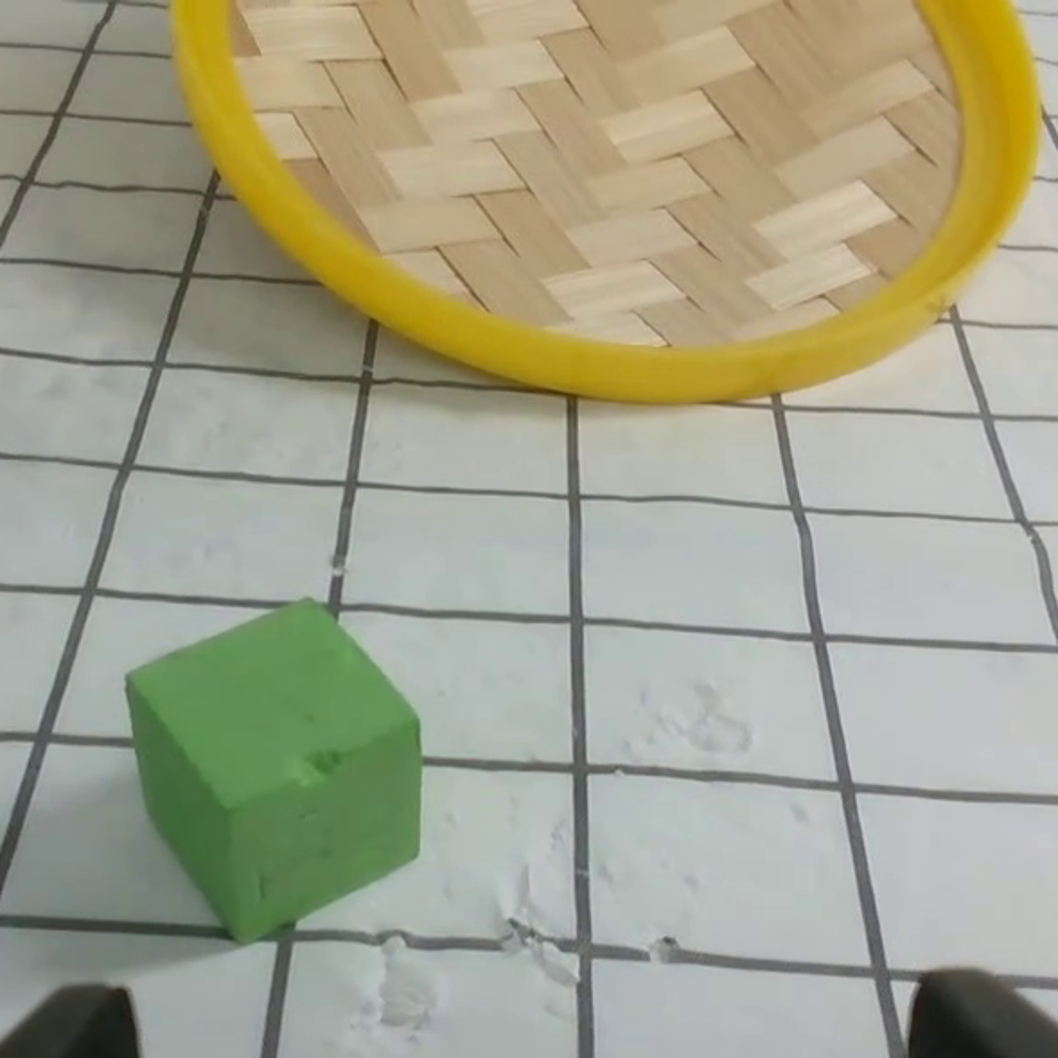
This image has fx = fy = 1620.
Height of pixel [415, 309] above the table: 1.7 centimeters.
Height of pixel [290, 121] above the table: 3.3 centimeters.
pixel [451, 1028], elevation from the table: 0.0 centimeters.
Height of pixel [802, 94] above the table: 2.4 centimeters.
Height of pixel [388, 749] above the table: 3.2 centimeters.
